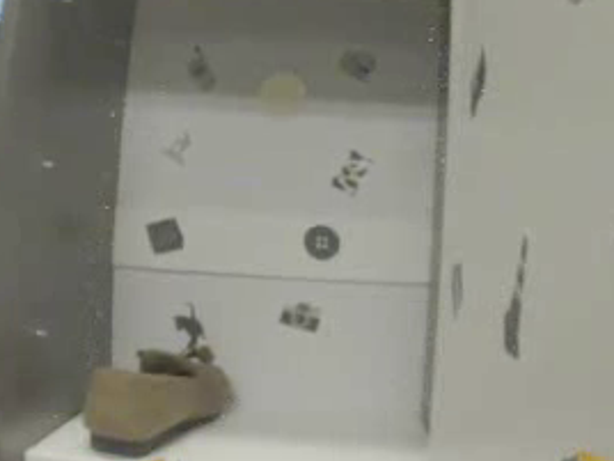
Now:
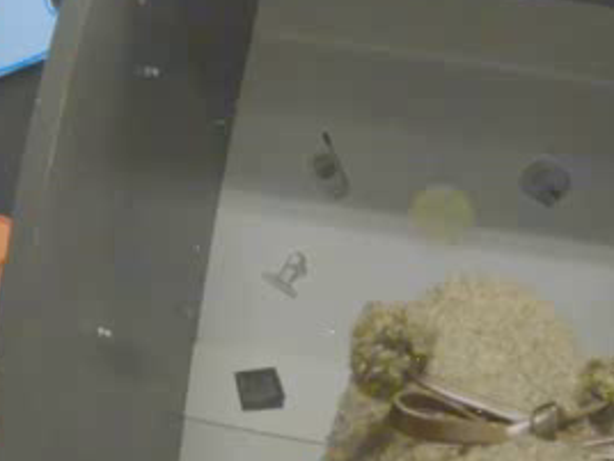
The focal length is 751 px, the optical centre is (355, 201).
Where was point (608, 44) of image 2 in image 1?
out of view
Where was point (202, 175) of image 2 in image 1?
[110, 86]
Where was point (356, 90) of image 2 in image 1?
[215, 16]
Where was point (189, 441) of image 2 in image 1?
[118, 285]
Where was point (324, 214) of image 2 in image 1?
[199, 102]
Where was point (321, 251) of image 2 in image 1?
[199, 128]
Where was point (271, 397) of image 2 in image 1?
[174, 241]
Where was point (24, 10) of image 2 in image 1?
out of view
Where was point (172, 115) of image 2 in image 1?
[84, 35]
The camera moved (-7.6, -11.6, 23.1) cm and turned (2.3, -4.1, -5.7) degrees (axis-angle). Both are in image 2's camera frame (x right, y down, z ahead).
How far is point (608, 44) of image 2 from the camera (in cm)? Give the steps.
Match in image 1: out of view, so can't triangulate
Depth ≈ 59.5 cm
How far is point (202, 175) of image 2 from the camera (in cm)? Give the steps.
Match in image 1: (110, 86)
Lens distortion: too large to triangulate
Depth ≈ 54.6 cm
